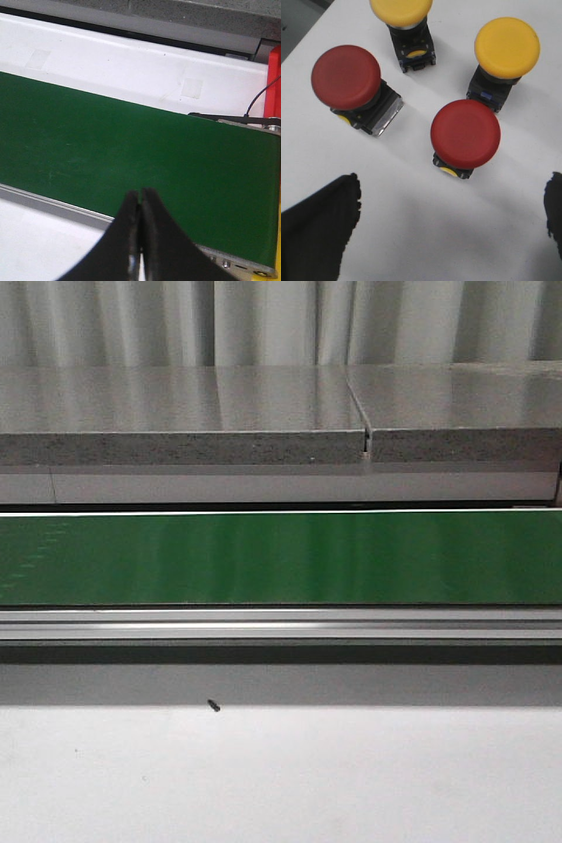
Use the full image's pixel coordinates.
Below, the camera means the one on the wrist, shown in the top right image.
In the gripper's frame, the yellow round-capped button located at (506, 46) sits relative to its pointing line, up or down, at 58 millimeters up.
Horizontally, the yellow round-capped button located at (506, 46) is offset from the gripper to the right.
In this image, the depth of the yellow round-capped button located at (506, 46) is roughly 165 millimeters.
